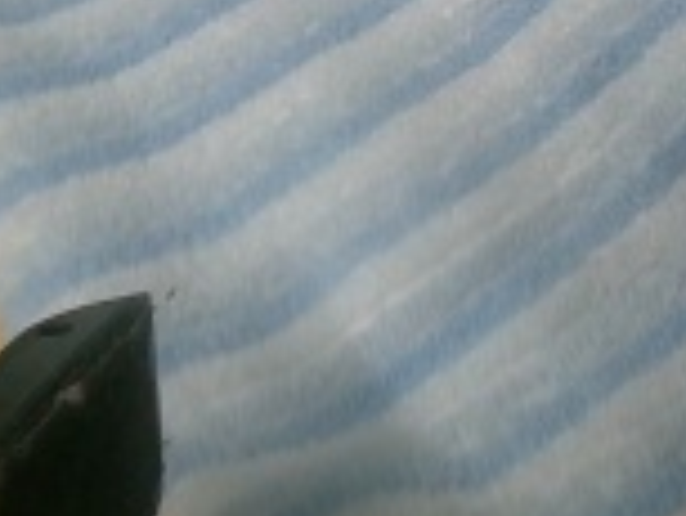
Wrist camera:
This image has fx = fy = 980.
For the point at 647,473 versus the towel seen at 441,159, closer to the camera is the point at 647,473.
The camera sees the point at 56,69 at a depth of 189mm.
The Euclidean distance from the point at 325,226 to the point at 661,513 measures 71mm.
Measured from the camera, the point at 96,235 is 168mm away.
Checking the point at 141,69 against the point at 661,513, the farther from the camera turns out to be the point at 141,69.
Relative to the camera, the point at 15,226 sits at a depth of 171mm.
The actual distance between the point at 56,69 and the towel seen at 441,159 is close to 76mm.
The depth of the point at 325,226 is 163mm.
